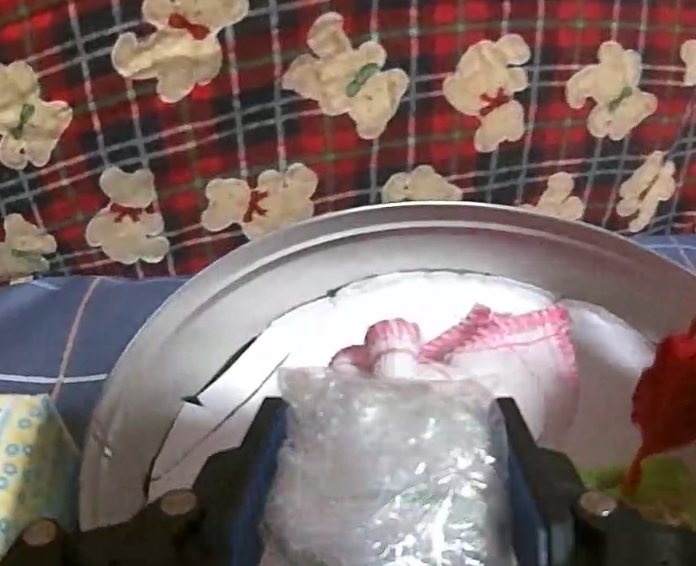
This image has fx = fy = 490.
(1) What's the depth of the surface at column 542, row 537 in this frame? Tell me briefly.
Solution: About 2.7 inches.
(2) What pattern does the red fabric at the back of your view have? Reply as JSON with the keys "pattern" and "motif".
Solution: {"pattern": "plaid", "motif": "teddy bears"}
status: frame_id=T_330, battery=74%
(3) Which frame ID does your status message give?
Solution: The status message gives the frame ID as T_330.
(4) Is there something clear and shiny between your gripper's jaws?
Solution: Yes, there is.
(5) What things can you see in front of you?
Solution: I can see a clear plastic-wrapped item in my gripper, a round silver tray, a white cloth item with pink edging, something red and green at the right, a patterned yellow object at the left, and plaid and blue fabrics.
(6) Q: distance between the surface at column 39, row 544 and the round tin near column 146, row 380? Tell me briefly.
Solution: About 3.9 inches.
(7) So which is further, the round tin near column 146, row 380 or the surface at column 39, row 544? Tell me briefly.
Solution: The round tin near column 146, row 380 is the more distant one.
